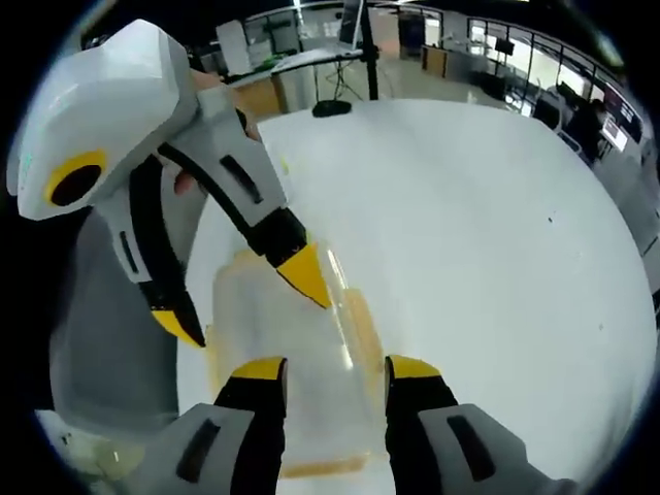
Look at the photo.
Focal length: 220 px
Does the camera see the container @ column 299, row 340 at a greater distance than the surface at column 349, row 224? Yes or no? No
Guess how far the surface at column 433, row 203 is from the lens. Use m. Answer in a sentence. Relative to the camera, the surface at column 433, row 203 sits at a depth of 0.274 metres.
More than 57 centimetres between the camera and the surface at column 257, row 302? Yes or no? No
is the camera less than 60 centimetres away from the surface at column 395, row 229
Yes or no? Yes
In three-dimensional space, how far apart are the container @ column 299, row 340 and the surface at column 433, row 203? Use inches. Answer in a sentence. The container @ column 299, row 340 and the surface at column 433, row 203 sit about 9.6 inches from each other.
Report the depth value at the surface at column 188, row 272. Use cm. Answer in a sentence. The surface at column 188, row 272 sits 27.0 centimetres from the camera.
